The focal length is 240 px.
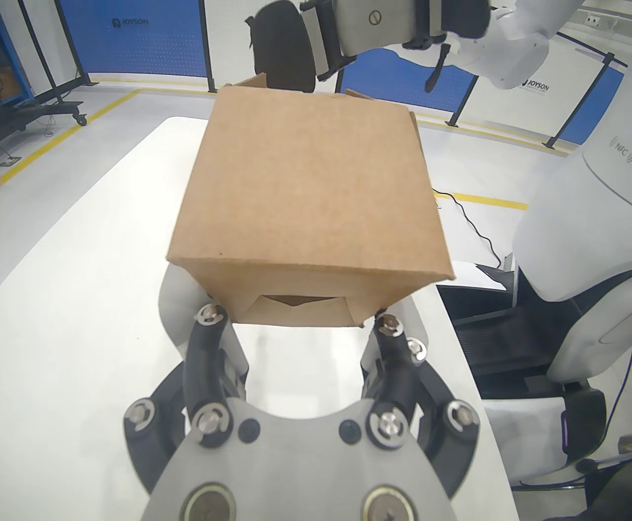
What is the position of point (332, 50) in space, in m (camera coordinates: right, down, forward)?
(0.022, -0.160, 0.168)

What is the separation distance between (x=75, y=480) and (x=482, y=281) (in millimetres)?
931

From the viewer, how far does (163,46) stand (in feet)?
7.695

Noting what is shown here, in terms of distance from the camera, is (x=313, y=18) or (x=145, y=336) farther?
(x=145, y=336)

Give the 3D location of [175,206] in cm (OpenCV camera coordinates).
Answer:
(-21.6, -10.0, 39.8)

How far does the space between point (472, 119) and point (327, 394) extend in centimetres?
386.5

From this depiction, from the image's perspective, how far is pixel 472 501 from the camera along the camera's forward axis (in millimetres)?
191

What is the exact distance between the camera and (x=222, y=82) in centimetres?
263.0

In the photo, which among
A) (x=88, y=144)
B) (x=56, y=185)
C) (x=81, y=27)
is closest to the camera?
(x=56, y=185)

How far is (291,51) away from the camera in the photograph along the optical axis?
6.14 inches

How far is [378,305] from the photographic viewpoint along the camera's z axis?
0.330 feet

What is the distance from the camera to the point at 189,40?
7.589 feet

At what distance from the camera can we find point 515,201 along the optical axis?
1.808 meters

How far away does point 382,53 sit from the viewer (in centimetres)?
235.7

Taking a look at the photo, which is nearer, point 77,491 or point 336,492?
point 336,492

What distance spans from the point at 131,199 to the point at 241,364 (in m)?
0.427

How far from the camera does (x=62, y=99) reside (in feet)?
7.205

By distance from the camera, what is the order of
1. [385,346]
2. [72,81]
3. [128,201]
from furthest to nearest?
1. [72,81]
2. [128,201]
3. [385,346]

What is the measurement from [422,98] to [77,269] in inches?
139.35

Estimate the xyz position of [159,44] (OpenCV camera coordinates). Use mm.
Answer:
(-1528, -2361, 2330)

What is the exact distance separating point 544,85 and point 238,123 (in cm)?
416.4

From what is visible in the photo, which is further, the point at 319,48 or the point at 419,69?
the point at 419,69

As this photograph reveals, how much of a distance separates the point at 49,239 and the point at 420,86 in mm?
3469
